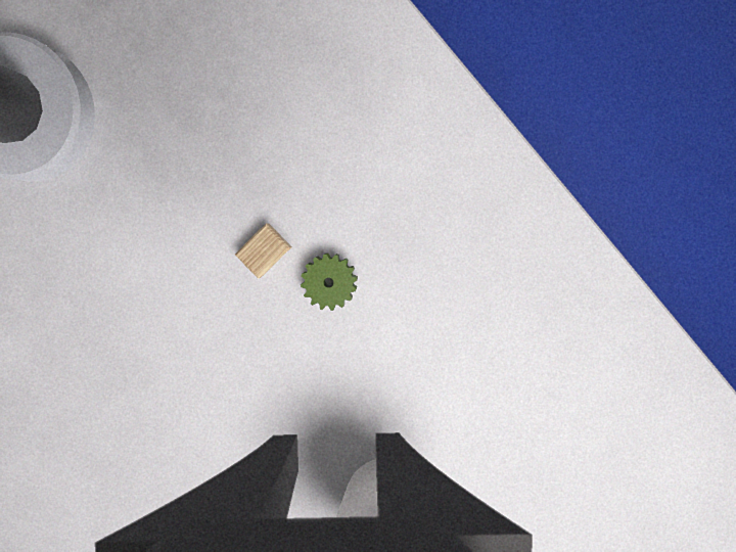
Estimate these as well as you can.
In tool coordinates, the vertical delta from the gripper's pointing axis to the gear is 2.9 centimeters up.
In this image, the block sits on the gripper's left.
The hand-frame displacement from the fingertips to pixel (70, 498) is 20.3 centimeters left, 12.6 centimeters down and 21.0 centimeters forward.
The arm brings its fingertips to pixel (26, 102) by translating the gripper 19.3 centimeters left, 14.0 centimeters up and 16.9 centimeters forward.
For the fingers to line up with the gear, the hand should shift 2.1 centimeters left.
